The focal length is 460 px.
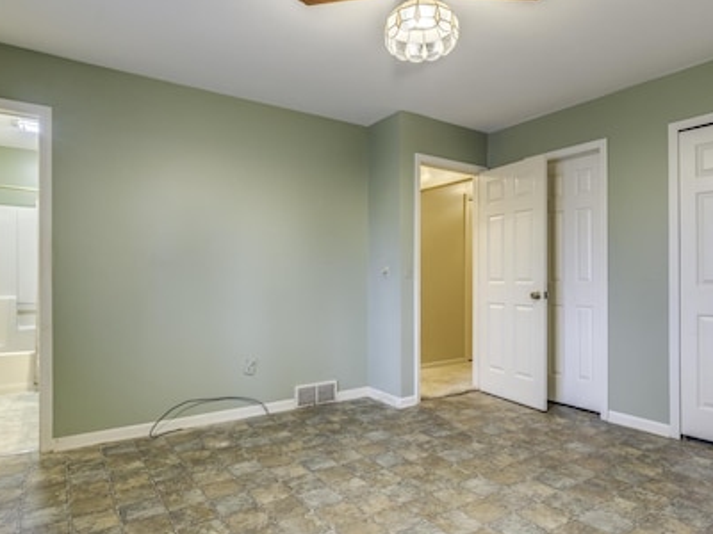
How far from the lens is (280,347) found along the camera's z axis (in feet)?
12.5

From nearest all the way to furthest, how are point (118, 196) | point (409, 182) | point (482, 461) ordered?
1. point (482, 461)
2. point (118, 196)
3. point (409, 182)

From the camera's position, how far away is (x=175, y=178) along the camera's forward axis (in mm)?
3419

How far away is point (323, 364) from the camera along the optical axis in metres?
4.00

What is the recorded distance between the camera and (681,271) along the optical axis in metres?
3.06

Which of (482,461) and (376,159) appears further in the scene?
(376,159)

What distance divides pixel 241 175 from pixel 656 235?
311cm

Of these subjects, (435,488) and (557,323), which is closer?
(435,488)

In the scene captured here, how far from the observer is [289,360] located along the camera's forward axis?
3844 millimetres

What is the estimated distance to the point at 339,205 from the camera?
163 inches

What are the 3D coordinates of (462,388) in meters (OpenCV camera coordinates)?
(1.05, 1.19, 4.44)

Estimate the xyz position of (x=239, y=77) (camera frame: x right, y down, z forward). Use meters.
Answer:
(-0.81, -1.33, 3.31)

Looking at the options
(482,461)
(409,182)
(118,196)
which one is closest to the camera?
(482,461)

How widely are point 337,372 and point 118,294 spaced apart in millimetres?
1843

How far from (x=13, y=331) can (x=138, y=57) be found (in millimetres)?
3616

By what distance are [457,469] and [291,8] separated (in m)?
2.67

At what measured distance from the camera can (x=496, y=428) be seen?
3.30 metres

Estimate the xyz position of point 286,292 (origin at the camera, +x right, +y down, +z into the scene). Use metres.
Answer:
(-0.57, 0.22, 3.86)

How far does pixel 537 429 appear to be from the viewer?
3.25m

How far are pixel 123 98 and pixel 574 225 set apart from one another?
11.8ft

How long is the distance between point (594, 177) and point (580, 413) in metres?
1.93

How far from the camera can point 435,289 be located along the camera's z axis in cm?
580

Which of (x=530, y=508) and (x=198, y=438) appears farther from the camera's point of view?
(x=198, y=438)
